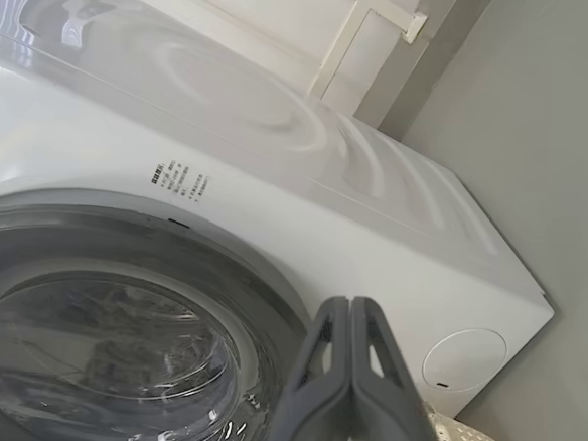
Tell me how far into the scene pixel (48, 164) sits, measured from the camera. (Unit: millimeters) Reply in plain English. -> Along the camera's viewing axis, pixel (48, 164) is 419 millimeters out.
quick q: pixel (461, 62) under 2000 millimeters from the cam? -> yes
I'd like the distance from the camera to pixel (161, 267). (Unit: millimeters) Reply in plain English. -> The camera sees pixel (161, 267) at a depth of 428 millimeters.
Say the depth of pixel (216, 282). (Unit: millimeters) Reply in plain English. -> From where the picture was taken, pixel (216, 282) is about 443 millimeters away.
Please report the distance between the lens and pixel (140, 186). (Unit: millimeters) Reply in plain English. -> Pixel (140, 186) lies at roughly 436 millimeters from the camera.
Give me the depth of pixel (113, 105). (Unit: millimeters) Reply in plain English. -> Along the camera's viewing axis, pixel (113, 105) is 412 millimeters out.
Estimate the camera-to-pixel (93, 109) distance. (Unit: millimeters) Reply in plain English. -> The camera sees pixel (93, 109) at a depth of 403 millimeters.
